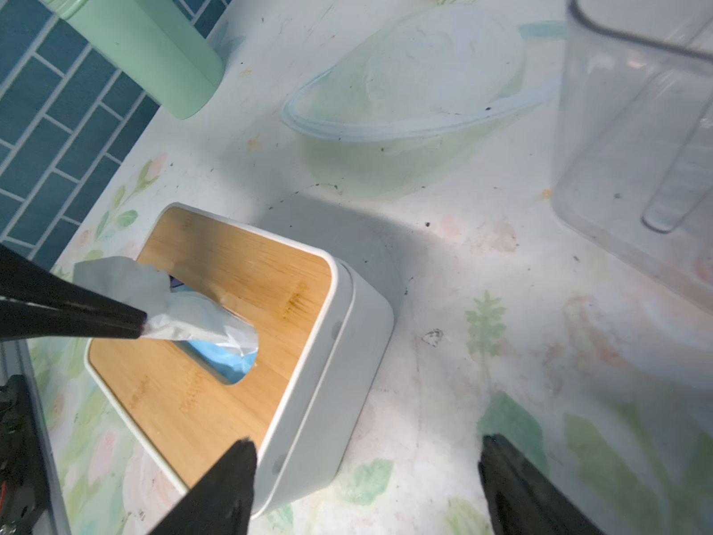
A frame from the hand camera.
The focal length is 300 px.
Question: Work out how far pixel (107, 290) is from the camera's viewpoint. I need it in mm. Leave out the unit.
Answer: 129

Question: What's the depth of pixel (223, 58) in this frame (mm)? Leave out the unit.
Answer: 466

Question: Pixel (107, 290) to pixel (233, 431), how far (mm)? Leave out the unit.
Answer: 79

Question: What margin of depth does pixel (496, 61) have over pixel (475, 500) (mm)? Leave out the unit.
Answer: 90

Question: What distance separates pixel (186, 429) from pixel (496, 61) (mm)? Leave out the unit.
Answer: 308

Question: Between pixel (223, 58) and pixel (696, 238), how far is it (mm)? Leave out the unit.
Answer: 562

